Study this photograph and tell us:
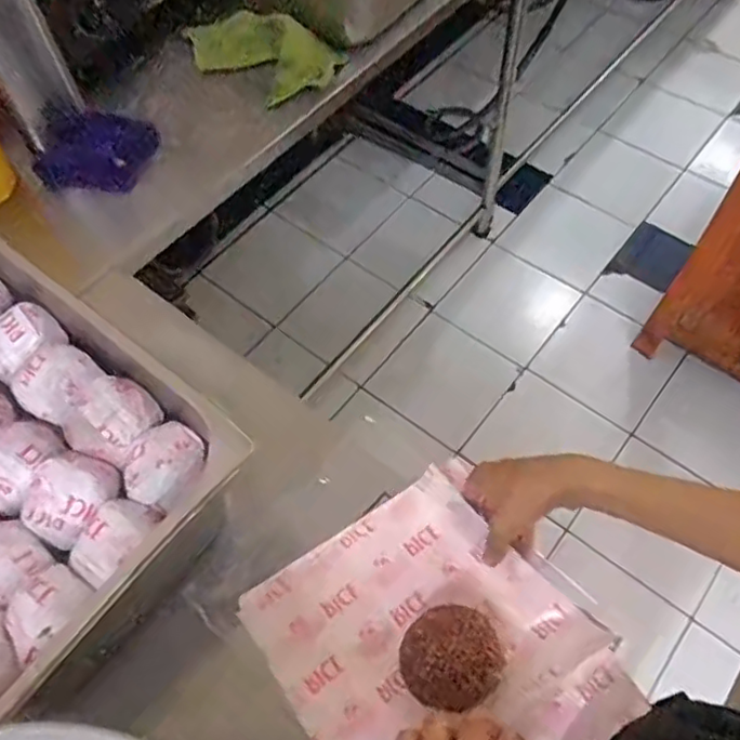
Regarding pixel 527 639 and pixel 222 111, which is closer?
pixel 527 639

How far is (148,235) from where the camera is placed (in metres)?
1.046

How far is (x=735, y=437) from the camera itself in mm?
1649

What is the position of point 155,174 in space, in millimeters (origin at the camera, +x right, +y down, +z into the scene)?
(-330, -300, 1022)

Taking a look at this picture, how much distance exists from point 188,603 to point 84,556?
10.9cm

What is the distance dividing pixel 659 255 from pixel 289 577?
175.1cm

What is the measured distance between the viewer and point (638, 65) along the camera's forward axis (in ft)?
7.482

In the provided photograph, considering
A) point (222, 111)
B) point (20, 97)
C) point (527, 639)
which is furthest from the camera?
point (222, 111)

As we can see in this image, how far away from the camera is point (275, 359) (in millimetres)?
1769

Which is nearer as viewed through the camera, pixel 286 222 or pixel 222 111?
pixel 222 111

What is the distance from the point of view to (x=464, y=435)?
165.5 centimetres

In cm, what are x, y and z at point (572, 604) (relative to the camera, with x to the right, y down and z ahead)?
(18.1, 20.9, 59.4)

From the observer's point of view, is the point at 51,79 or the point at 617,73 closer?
the point at 51,79

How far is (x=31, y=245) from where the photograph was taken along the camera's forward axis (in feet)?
3.064

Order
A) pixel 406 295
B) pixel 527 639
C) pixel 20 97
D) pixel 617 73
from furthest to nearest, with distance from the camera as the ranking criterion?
pixel 617 73
pixel 406 295
pixel 20 97
pixel 527 639

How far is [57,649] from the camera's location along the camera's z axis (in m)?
0.493

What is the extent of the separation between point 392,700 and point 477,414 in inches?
45.19

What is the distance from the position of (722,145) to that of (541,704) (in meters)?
2.296

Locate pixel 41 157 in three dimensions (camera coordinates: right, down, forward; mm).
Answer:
(-462, -299, 936)

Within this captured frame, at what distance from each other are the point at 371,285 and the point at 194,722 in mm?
1460

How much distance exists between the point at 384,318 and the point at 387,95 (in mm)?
615

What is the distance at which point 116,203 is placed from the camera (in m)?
1.010

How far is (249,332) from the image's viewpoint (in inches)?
74.14
